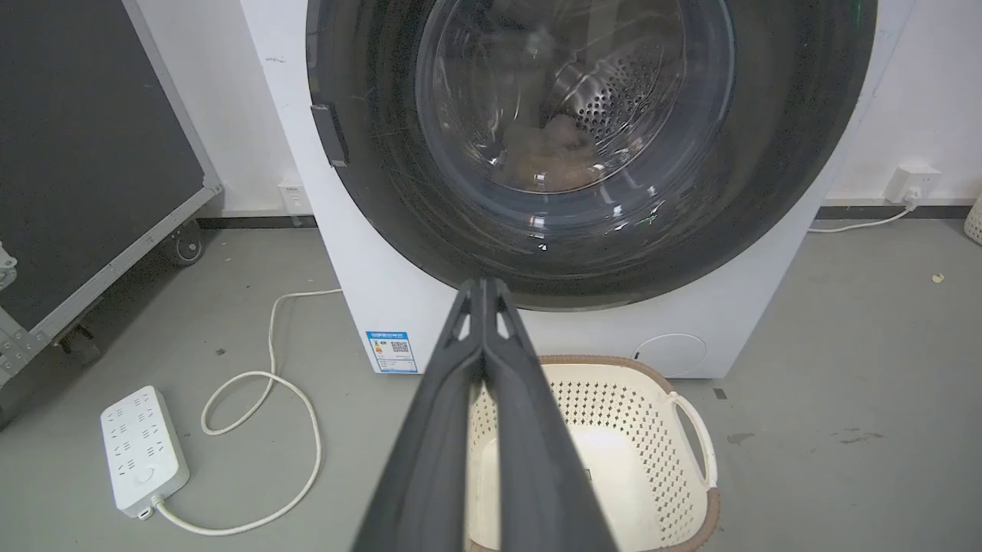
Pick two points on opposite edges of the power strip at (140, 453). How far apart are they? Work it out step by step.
True size ≈ 11.2 cm
Endpoints: (108, 465), (178, 441)
Apparent size = √((178 - 108)² + (465 - 441)²) = 74 px
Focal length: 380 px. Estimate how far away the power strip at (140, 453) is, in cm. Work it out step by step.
Depth = focal length × true size / apparent size = 380 × 11.2 / 74 = 57.5 cm
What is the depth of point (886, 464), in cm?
51.9
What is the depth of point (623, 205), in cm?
44.0
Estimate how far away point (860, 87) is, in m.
0.292
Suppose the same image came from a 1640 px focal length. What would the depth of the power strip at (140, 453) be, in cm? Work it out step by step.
Depth = focal length × true size / apparent size = 1640 × 11.2 / 74 = 248.2 cm
